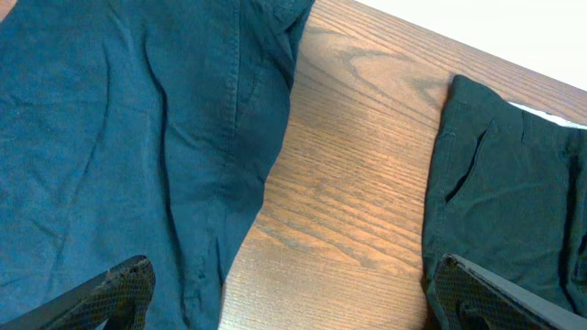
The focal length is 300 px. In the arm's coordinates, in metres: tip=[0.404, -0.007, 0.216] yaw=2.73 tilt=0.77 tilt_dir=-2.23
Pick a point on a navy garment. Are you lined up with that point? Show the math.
Navy garment: at (148, 82)
Spot straight below the gripper: (243, 257)
Offset right in the image: about -0.096 m
Offset up in the image: about 0.144 m
Image right, in the arm's axes = (cos(yaw), sin(yaw)) = (cos(2.73), sin(2.73)) = (-0.916, 0.400)
Image up, in the arm's axes = (-sin(yaw), cos(yaw)) = (-0.400, -0.916)
Move = offset right * image right + offset up * image up = -0.096 * (-0.916, 0.400) + 0.144 * (-0.400, -0.916) = (0.030, -0.170) m
Target = tip + move = (0.404, -0.007) + (0.030, -0.170) = (0.434, -0.177) m
Distance to move = sqrt(0.030^2 + (-0.170)^2) = 0.173 m
Lined up (within 0.02 m)? 0.173 >= 0.02, so no
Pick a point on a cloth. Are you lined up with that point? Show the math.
Cloth: at (506, 195)
Spot straight below the gripper: (243, 257)
Offset right in the image: about 0.339 m
Offset up in the image: about 0.080 m
Image right, in the arm's axes = (cos(yaw), sin(yaw)) = (cos(2.73), sin(2.73)) = (-0.916, 0.400)
Image up, in the arm's axes = (-sin(yaw), cos(yaw)) = (-0.400, -0.916)
Move = offset right * image right + offset up * image up = 0.339 * (-0.916, 0.400) + 0.080 * (-0.400, -0.916) = (-0.343, 0.062) m
Target = tip + move = (0.404, -0.007) + (-0.343, 0.062) = (0.061, 0.055) m
Distance to move = sqrt((-0.343)^2 + 0.062^2) = 0.349 m
Lined up (within 0.02 m)? 0.349 >= 0.02, so no
